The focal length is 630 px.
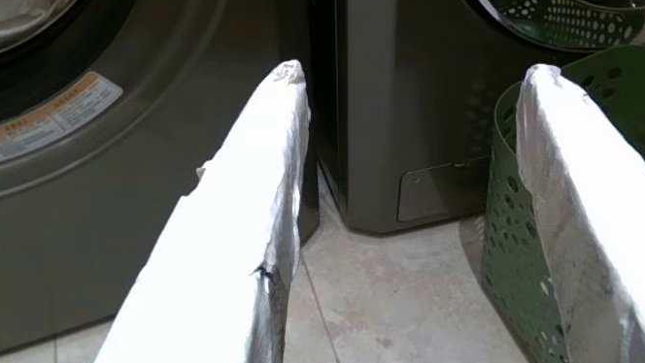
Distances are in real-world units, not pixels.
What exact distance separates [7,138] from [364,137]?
37.7 cm

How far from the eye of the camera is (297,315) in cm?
85.5

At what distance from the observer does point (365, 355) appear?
821 mm

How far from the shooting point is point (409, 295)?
0.87 meters

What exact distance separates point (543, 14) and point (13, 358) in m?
0.75

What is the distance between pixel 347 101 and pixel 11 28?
356 mm

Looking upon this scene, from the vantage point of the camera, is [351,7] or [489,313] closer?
[351,7]

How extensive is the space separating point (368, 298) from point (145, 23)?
0.47 m

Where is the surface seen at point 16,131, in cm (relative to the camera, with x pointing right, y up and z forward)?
(-29.2, 4.9, 61.7)

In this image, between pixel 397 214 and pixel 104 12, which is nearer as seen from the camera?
pixel 104 12

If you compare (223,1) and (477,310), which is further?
(477,310)

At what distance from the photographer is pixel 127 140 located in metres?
0.64

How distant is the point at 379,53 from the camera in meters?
0.65

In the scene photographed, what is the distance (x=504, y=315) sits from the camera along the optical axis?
843mm

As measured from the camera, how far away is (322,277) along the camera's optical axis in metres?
0.90

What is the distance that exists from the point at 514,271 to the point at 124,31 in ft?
1.60

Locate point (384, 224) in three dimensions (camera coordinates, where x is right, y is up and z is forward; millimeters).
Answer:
(86, -59, 898)

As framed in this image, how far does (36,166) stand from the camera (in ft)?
2.06

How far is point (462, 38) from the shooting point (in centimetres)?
65.5

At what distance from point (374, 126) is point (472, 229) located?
0.28 meters

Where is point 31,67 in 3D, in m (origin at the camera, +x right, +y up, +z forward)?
(-0.284, 0.112, 0.626)
